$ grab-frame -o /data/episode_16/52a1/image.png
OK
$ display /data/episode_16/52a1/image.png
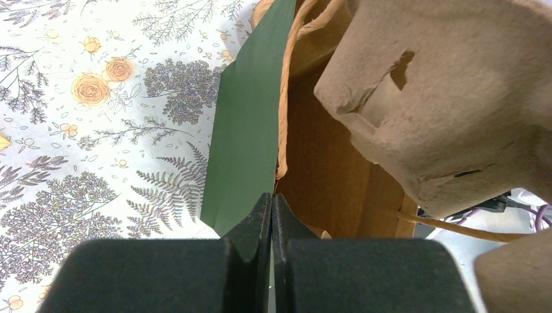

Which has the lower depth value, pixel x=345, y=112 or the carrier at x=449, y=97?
carrier at x=449, y=97

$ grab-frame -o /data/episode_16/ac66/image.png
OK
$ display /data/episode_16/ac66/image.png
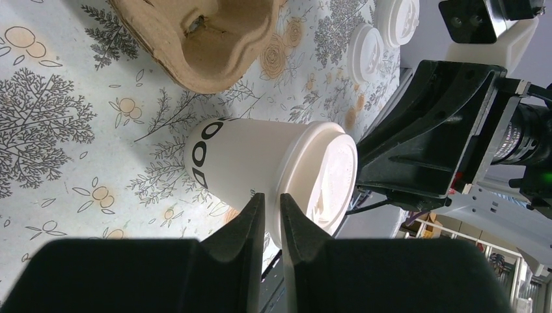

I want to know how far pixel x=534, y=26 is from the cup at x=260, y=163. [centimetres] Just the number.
22.1

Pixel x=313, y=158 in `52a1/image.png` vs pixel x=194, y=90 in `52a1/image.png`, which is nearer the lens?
pixel x=313, y=158 in `52a1/image.png`

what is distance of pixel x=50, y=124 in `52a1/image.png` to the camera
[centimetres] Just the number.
31.5

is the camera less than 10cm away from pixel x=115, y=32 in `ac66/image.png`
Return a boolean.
False

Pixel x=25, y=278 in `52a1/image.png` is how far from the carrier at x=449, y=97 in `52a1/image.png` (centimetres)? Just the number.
42.0

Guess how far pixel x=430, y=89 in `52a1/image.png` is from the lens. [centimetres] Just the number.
7.9

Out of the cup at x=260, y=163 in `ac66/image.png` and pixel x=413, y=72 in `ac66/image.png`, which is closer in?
cup at x=260, y=163 in `ac66/image.png`

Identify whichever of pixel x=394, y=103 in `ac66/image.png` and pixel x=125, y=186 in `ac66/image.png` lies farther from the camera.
pixel x=394, y=103 in `ac66/image.png`

